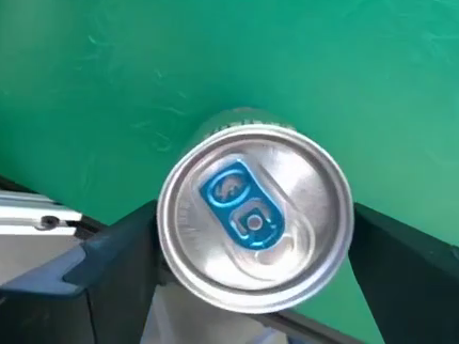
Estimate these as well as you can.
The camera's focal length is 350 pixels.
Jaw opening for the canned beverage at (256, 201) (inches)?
Approximately 2.0in.
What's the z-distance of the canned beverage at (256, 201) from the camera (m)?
Approximately 0.089m.
